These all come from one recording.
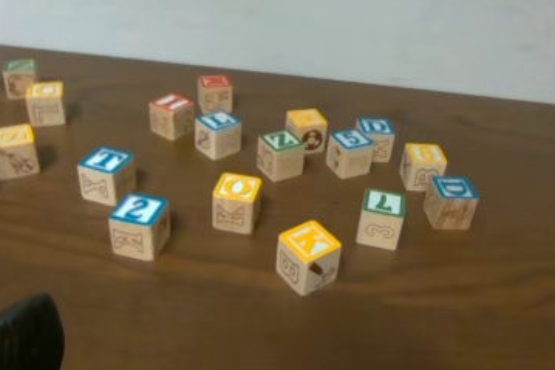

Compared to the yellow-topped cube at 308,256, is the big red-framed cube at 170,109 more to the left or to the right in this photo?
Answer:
left
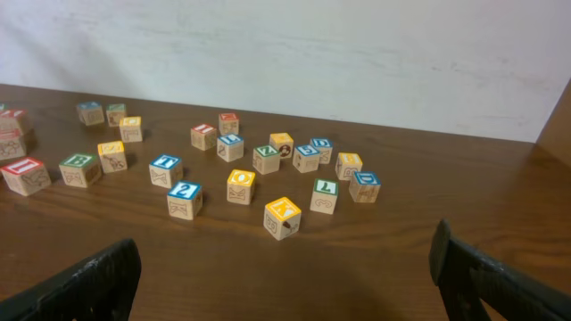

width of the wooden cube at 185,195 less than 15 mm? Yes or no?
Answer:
No.
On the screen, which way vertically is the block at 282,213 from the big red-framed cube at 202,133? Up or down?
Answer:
down
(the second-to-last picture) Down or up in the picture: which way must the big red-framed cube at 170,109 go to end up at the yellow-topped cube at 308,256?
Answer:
down
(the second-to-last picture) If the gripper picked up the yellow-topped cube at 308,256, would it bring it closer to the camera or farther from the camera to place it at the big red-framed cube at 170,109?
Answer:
farther
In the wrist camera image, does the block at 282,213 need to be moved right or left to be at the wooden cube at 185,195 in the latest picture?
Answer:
left
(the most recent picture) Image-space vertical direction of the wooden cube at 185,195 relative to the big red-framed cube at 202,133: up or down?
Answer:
down
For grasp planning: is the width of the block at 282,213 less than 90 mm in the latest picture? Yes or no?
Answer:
Yes.
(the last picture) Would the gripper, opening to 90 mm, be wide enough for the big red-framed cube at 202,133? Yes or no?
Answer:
Yes.
